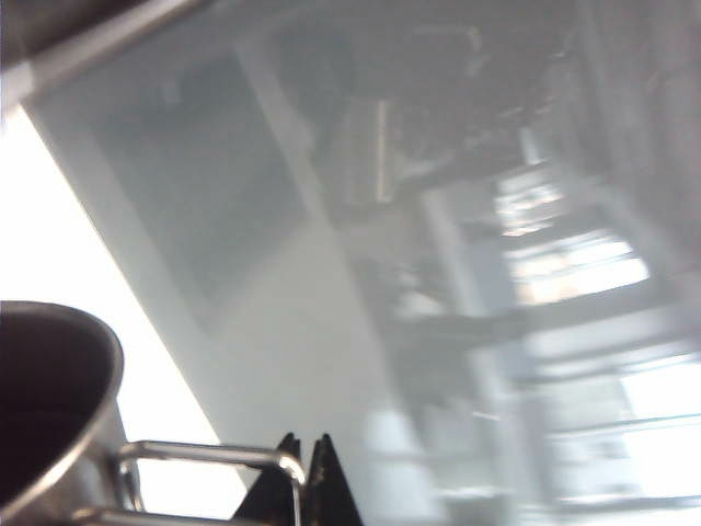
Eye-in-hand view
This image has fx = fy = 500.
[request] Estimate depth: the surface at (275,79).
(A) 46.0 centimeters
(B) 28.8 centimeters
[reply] (B)
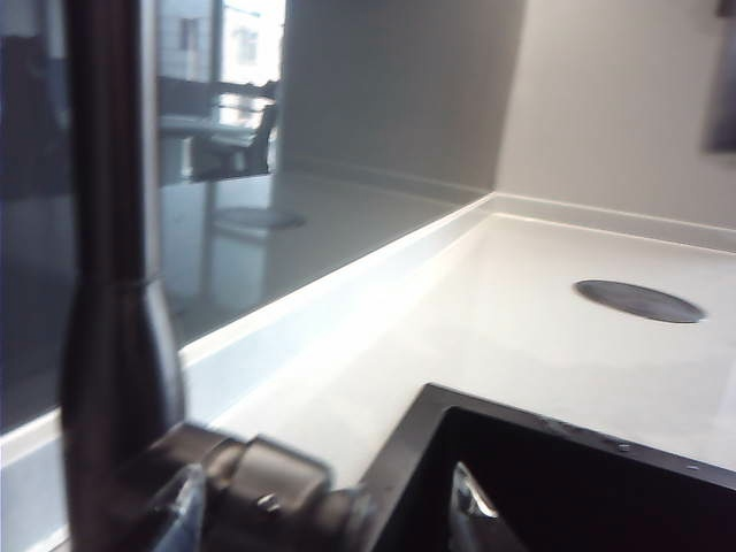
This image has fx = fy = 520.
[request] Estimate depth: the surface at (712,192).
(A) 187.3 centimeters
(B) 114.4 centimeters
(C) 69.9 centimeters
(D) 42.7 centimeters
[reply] (B)
